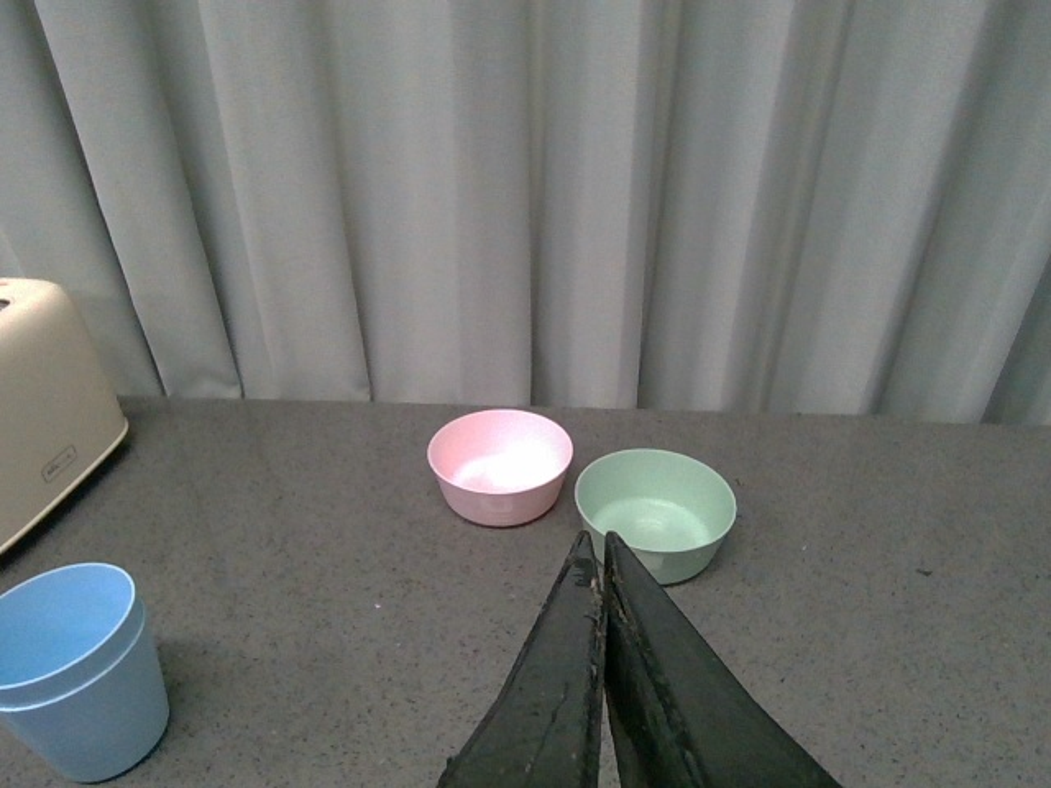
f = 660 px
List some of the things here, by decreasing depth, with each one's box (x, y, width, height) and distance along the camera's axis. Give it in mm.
- gray curtain: [0, 0, 1051, 424], 603 mm
- pink bowl: [427, 409, 146, 118], 592 mm
- cream toaster: [0, 277, 128, 276], 541 mm
- green bowl: [575, 448, 161, 136], 533 mm
- light blue cup: [0, 563, 169, 220], 308 mm

